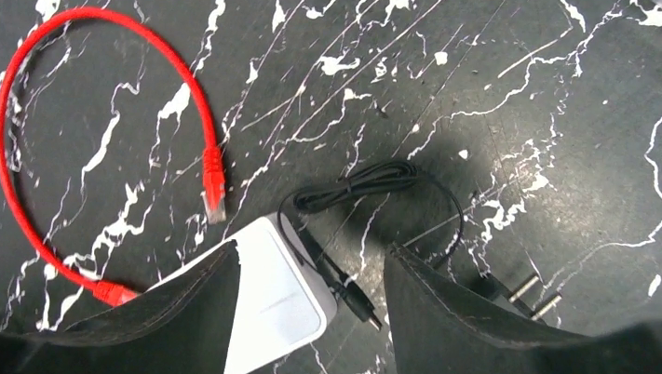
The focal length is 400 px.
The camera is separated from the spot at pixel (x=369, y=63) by 21.2 cm.
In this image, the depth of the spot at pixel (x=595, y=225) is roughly 19.0 cm.
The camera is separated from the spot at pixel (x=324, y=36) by 21.7 cm.
